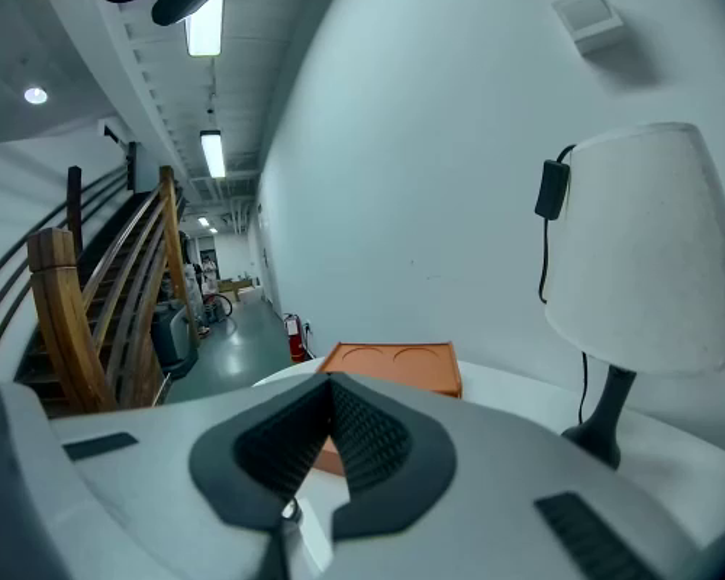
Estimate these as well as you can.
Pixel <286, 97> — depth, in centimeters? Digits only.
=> 118.9
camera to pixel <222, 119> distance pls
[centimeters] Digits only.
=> 160.0
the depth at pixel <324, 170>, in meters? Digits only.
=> 0.948
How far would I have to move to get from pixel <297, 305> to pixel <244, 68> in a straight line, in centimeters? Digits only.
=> 214.9
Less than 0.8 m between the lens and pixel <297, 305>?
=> nope
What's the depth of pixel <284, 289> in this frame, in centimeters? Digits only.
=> 235.2
